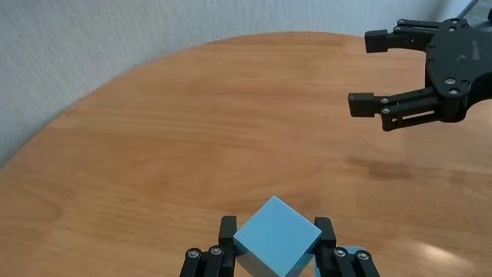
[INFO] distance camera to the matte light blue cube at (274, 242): 6.1 inches.
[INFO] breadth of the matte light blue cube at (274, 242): 1.4 inches.
